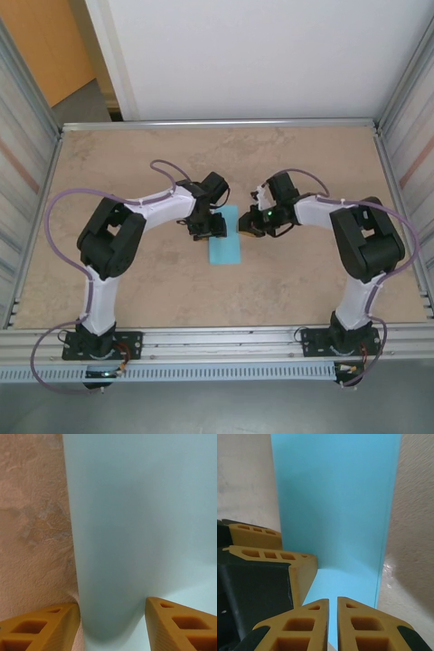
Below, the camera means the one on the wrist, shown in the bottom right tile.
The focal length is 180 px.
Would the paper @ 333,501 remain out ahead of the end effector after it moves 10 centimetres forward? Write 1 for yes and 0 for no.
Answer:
0
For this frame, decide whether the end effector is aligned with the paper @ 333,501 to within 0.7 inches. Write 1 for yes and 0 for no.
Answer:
0
